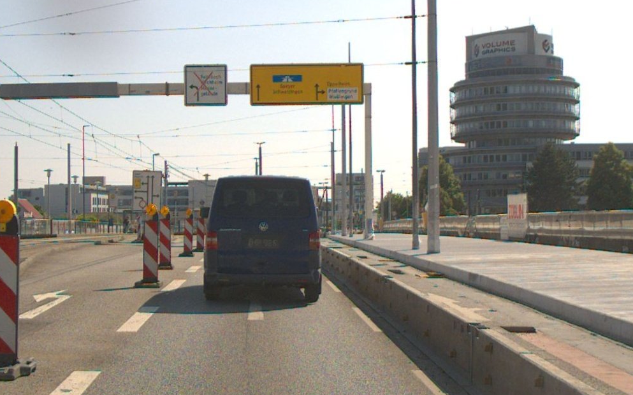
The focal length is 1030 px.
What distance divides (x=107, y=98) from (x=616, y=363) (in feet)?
146

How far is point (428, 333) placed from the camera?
10945mm

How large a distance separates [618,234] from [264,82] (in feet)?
83.0

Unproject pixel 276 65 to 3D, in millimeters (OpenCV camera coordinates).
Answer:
(-2034, -6449, 52682)

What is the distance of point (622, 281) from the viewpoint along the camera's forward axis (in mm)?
17832

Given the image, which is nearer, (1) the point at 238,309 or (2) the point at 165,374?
(2) the point at 165,374

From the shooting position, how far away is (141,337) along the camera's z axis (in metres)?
11.6

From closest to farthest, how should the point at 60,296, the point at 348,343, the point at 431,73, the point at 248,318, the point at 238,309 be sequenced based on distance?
the point at 348,343 < the point at 248,318 < the point at 238,309 < the point at 60,296 < the point at 431,73

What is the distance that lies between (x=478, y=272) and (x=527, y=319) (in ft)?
21.6

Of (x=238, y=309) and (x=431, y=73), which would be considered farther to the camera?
(x=431, y=73)

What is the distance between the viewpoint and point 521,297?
17830 millimetres

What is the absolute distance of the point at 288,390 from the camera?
8.44 m

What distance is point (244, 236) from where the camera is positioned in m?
15.3

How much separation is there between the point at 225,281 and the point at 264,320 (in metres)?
1.86

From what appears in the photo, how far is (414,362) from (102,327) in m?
4.34

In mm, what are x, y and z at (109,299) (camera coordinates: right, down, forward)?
(-3327, 1560, 16388)

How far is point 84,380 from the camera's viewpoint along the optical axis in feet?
28.8

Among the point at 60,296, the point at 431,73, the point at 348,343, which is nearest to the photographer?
the point at 348,343

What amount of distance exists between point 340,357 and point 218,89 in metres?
43.0

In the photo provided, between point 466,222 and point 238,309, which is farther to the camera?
point 466,222

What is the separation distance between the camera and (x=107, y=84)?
172 feet

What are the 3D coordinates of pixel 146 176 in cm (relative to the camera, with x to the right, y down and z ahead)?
(-866, -100, 5222)

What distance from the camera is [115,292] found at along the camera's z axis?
17.6 metres
